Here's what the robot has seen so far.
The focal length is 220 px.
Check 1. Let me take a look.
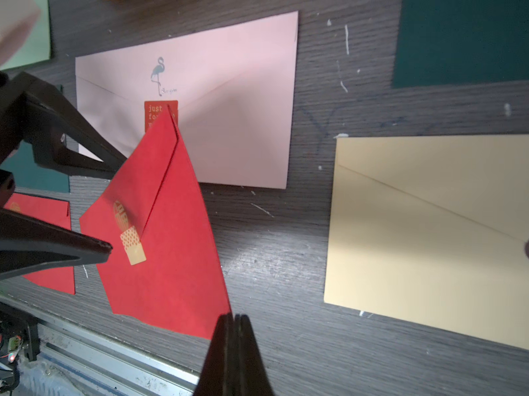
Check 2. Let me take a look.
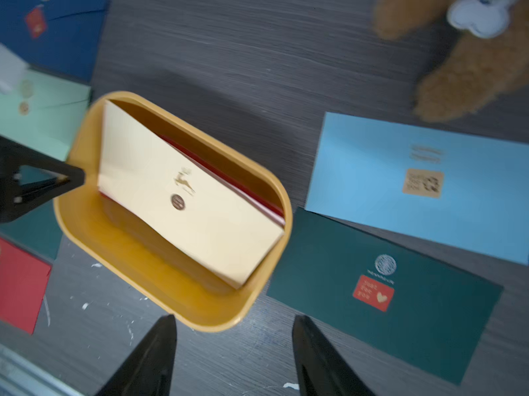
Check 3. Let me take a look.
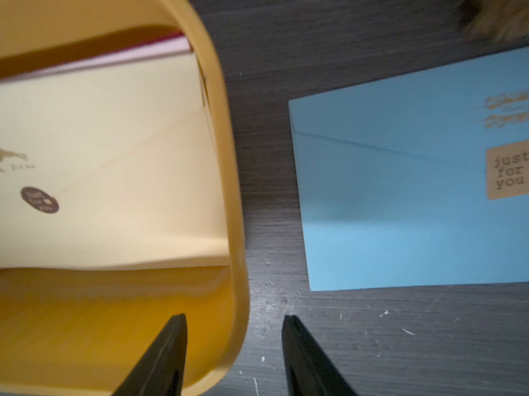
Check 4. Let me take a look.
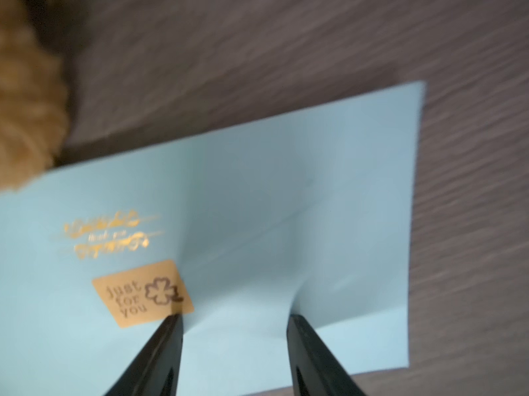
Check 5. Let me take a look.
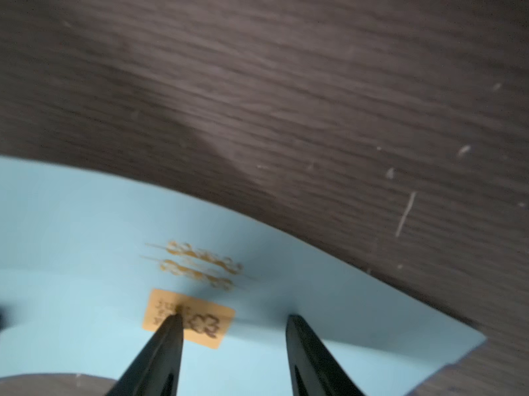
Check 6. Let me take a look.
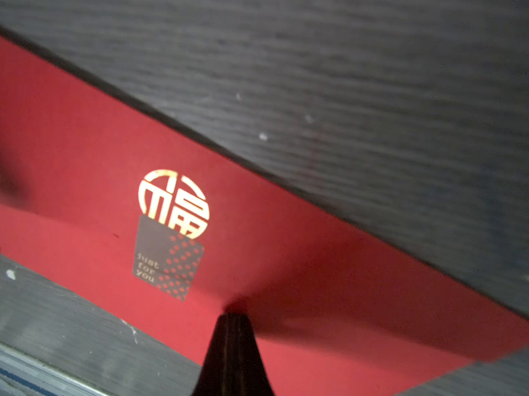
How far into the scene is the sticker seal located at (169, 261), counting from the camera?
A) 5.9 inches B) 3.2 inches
B) 3.2 inches
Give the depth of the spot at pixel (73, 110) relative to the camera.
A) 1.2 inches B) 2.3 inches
B) 2.3 inches
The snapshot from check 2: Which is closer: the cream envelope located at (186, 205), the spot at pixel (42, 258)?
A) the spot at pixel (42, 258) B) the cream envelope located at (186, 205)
B) the cream envelope located at (186, 205)
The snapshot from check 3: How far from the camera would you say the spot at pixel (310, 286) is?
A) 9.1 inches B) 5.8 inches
B) 5.8 inches
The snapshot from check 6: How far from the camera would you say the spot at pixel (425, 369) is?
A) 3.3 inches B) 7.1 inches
A) 3.3 inches
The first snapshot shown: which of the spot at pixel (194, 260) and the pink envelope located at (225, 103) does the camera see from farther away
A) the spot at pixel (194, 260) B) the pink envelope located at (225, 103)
B) the pink envelope located at (225, 103)
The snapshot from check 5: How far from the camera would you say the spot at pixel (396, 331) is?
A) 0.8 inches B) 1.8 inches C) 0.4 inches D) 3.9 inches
D) 3.9 inches
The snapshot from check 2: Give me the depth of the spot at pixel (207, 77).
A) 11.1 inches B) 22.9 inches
A) 11.1 inches
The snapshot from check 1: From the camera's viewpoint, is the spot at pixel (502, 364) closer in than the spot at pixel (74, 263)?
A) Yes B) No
B) No
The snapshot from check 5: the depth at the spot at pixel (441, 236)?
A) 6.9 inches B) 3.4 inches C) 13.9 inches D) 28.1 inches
B) 3.4 inches
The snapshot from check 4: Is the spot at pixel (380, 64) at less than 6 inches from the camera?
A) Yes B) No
A) Yes
